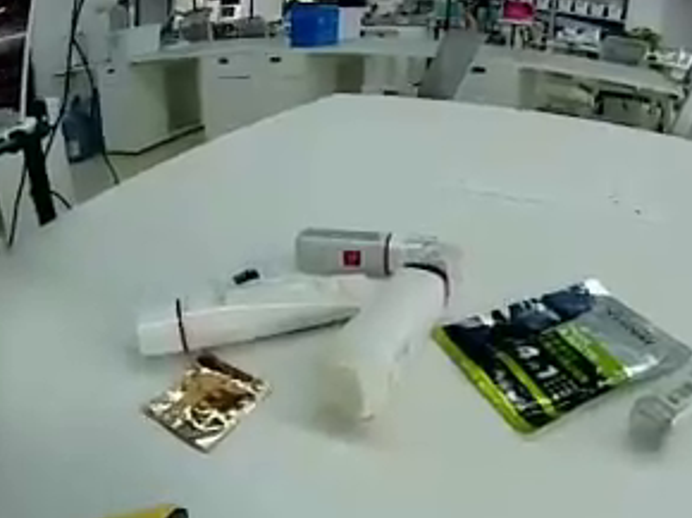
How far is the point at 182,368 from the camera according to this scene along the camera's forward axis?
0.331 m

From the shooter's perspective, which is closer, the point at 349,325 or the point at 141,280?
the point at 349,325

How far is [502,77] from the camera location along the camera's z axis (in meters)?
2.198

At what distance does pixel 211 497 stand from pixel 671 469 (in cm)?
25.0

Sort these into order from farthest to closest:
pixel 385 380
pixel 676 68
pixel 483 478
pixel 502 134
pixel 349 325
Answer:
pixel 676 68, pixel 502 134, pixel 349 325, pixel 385 380, pixel 483 478

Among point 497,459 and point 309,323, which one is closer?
point 497,459

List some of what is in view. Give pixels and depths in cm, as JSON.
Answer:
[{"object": "green sachet", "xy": [557, 352], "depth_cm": 31.0}]

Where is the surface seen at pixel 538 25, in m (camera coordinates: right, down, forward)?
(1.776, -2.382, 4.373)

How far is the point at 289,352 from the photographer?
1.120 feet

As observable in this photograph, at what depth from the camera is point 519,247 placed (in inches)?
18.10

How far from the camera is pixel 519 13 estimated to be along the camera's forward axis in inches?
170.49

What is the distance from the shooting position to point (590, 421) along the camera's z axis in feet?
0.845

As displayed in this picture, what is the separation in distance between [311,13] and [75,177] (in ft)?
6.588

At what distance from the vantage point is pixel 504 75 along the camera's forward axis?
2.191 metres

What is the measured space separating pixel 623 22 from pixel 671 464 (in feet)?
19.533

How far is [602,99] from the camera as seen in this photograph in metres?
3.719

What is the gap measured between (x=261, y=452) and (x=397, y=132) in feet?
2.319

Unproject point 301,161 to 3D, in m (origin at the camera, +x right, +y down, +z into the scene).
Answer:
(-0.068, -0.142, 0.730)
